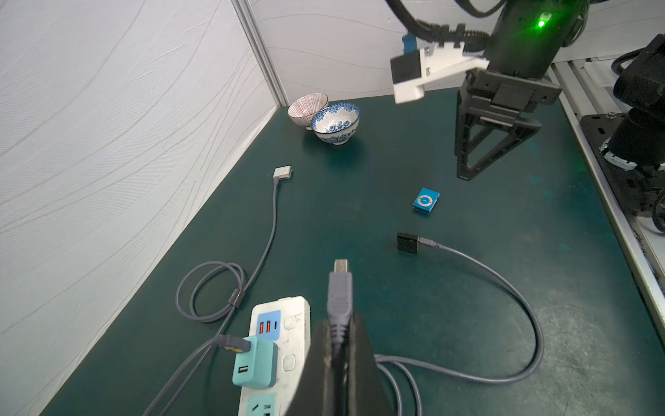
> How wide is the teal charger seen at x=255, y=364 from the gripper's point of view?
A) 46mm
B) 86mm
A) 46mm
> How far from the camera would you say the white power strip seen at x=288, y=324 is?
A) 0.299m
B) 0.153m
A) 0.299m
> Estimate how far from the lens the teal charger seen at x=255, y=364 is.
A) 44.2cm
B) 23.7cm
B) 23.7cm
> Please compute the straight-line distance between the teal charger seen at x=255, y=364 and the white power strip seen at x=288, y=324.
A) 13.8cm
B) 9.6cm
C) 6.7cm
C) 6.7cm
